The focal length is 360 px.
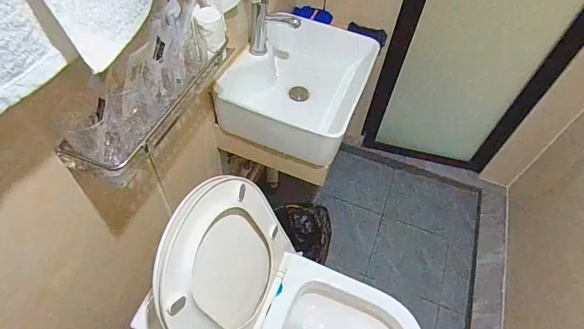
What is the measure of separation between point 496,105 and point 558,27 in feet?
1.11

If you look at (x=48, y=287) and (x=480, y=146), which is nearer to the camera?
(x=48, y=287)

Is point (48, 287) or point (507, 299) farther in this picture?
point (507, 299)

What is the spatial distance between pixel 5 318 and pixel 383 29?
131.1cm

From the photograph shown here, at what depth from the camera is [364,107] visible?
1.64 m

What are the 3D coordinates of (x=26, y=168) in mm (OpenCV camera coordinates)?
(-386, 6, 529)

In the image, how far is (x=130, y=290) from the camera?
899 millimetres

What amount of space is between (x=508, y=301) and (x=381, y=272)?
44.7 centimetres

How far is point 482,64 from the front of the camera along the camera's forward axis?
143.7 centimetres

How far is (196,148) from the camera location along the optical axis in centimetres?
101.8

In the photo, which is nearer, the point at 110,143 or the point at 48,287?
the point at 110,143

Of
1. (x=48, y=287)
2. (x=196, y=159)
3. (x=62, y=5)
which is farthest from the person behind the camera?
(x=196, y=159)

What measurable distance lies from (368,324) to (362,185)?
0.70 m

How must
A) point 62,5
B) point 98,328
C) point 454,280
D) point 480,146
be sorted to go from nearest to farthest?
point 62,5, point 98,328, point 454,280, point 480,146

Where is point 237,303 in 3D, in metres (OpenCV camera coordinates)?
(-0.136, 0.346, 0.906)

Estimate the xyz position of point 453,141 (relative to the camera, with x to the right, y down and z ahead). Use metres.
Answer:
(0.715, -0.103, 1.612)

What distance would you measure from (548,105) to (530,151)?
0.20 metres

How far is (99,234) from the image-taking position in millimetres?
742

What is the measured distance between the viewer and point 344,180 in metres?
1.73

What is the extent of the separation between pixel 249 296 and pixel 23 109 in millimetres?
640

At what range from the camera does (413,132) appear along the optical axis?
5.440 ft

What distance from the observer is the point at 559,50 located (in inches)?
48.10

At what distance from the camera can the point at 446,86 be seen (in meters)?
1.56
